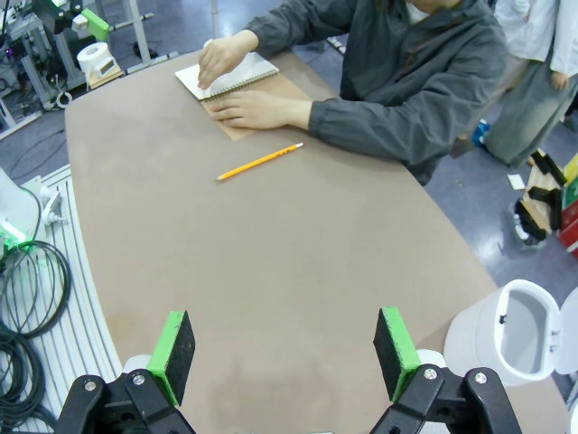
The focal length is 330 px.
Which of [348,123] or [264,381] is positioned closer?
[264,381]

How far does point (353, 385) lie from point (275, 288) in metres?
0.18

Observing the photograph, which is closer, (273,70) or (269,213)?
(269,213)

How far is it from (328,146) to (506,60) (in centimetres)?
43.5

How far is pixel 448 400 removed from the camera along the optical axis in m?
0.08

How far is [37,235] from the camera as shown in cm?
61.6

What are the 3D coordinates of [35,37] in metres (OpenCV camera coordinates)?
(-1.942, -1.439, 1.638)

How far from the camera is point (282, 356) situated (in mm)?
429

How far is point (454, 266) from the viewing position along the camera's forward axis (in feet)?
1.69

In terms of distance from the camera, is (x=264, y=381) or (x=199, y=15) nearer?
(x=264, y=381)

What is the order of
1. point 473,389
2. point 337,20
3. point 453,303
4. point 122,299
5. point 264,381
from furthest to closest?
point 337,20 → point 453,303 → point 122,299 → point 264,381 → point 473,389

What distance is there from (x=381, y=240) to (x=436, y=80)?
32.4cm

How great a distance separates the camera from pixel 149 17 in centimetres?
259.6

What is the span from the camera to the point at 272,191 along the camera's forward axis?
561 mm

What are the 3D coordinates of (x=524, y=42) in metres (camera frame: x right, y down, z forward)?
(1.088, -0.853, 1.063)

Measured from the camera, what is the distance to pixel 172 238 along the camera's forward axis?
19.79 inches

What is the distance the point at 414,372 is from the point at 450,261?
49.2 centimetres

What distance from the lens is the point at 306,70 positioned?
741 mm

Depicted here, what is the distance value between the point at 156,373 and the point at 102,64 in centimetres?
198.9

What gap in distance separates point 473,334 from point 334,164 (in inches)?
14.97

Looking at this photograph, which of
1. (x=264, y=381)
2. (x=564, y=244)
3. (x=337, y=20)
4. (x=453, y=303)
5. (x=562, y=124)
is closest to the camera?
(x=264, y=381)

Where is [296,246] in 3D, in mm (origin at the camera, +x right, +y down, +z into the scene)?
(11, 32, 513)

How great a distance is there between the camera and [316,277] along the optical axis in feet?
1.61
